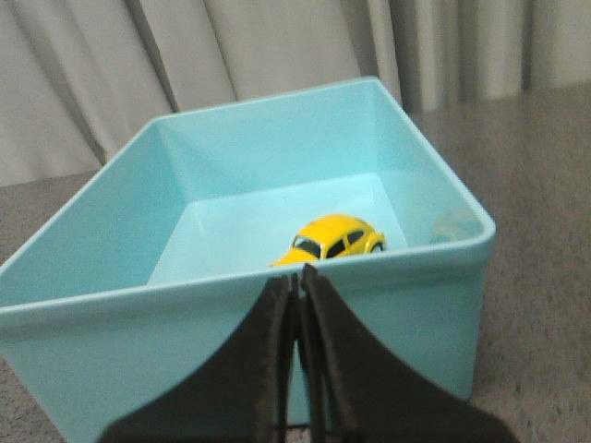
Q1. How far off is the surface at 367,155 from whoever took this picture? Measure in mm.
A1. 495 mm

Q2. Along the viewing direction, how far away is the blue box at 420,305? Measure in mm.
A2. 200 mm

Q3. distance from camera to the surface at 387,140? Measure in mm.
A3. 416 mm

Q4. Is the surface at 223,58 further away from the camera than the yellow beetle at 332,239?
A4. yep

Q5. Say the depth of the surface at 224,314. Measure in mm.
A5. 202 mm

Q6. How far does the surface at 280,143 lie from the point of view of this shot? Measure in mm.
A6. 490 mm

